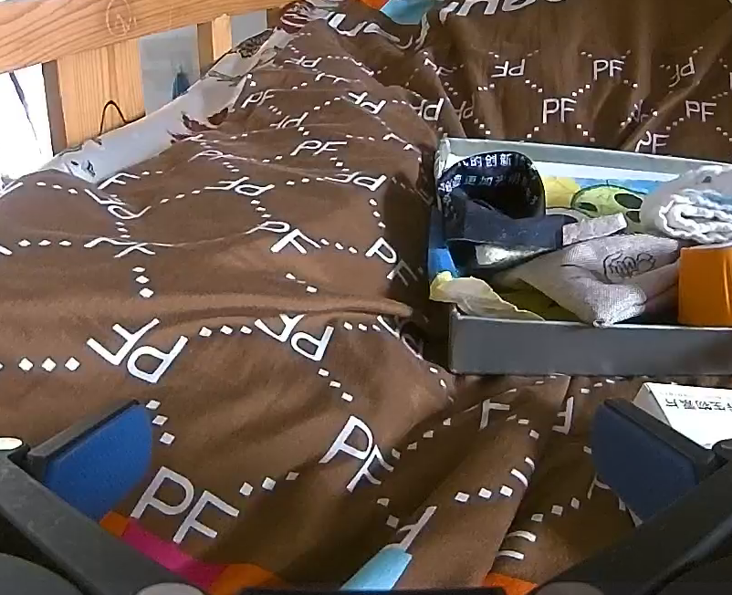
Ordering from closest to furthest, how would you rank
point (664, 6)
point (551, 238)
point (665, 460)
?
point (665, 460), point (551, 238), point (664, 6)

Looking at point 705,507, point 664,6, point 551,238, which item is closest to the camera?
point 705,507

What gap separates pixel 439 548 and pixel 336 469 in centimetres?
5.9

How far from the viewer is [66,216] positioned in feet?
1.02

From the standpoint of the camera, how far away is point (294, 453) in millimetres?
259

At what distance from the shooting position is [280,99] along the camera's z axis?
0.58 m

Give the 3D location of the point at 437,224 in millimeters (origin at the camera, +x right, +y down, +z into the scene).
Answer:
(43, -43, 408)

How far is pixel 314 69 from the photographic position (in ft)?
2.17

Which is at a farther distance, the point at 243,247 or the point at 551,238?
the point at 551,238

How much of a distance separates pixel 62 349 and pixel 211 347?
62 mm

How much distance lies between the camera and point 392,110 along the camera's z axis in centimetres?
58.6

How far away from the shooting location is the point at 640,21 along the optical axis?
662mm

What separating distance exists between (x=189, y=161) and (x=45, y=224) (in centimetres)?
16.6

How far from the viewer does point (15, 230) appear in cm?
28.4

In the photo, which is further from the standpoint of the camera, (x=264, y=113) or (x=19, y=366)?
(x=264, y=113)

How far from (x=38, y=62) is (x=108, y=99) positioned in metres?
0.10

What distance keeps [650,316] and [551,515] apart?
143 millimetres

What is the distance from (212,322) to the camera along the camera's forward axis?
28.7 centimetres

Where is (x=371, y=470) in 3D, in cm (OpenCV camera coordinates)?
(0.2, 7.1, 27.3)

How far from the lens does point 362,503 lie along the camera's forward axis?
10.02 inches

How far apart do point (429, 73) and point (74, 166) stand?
15.29 inches

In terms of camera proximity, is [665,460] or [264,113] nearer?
[665,460]

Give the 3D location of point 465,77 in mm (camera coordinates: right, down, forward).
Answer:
(103, -227, 676)
